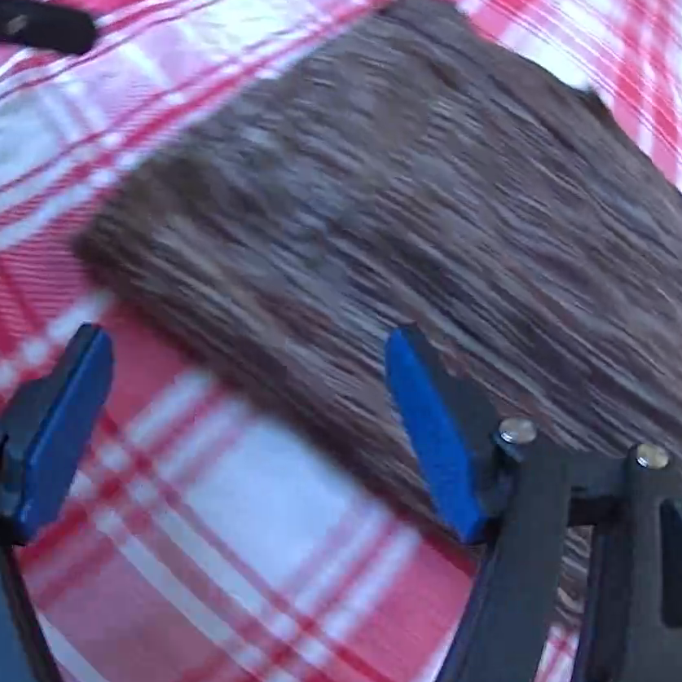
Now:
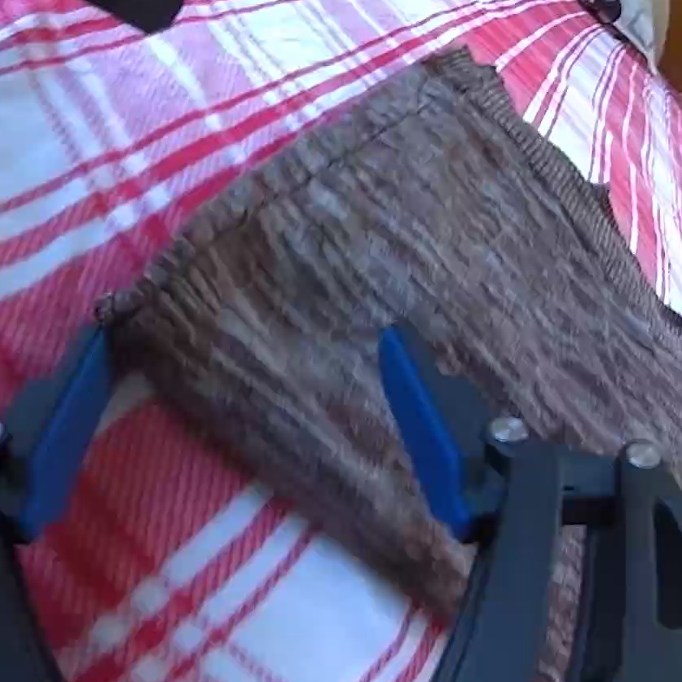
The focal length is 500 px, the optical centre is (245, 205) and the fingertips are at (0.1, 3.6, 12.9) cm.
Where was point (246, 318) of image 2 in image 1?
[182, 232]
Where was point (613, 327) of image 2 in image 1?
[606, 220]
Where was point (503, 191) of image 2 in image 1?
[461, 106]
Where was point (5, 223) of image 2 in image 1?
[13, 195]
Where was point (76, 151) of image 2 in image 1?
[63, 139]
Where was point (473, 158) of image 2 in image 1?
[422, 81]
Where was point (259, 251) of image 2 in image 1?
[197, 184]
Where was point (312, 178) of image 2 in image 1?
[243, 122]
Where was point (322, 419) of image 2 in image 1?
[256, 307]
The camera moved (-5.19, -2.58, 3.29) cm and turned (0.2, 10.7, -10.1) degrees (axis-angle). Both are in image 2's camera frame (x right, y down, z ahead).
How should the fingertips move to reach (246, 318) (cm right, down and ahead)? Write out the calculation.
Match in image 1: (182, 232)
Lens distortion: small
Without the rotation = (182, 232) rotated by (-0.2, -10.7, 10.1) degrees = (80, 215)
Shift in x = 80 − 246 = -166 px
Pixels from centre = 80 − 245 = -165 px
Depth = (focal length × move right − pixels from centre × move ahead) ÷ shift = (500 × (-5.19) − (-165) × 3.29) ÷ (-166) = (-2595 − (-542.85)) ÷ (-166) = -2052.15 ÷ (-166) = 12.4 cm
Right of the camera = (x − centre x) × depth ÷ focal length = (246 − 245) × 12.4 ÷ 500 = 0.0 cm
Down from the camera = (y − centre y) × depth ÷ focal length = (318 − 205) × 12.4 ÷ 500 = 2.8 cm
Offset = (right, down, depth) − fingertips = (0.0, 2.8, 12.4) − (0.1, 3.6, 12.9) = (-0.1, -0.8, -0.5) cm
Between the fingers? yes
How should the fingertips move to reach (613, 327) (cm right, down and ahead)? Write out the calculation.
Match in image 1: (606, 220)
Lens distortion: too large to triangulate
Estimated depth ≈ 19.9 cm
Right of the camera ≈ 18.8 cm
Down from the camera ≈ 6.2 cm
Offset = (right, down, depth) − fingertips = (18.8, 6.2, 19.9) − (0.1, 3.6, 12.9) = (18.7, 2.6, 7.0) cm
Between the fingers? no
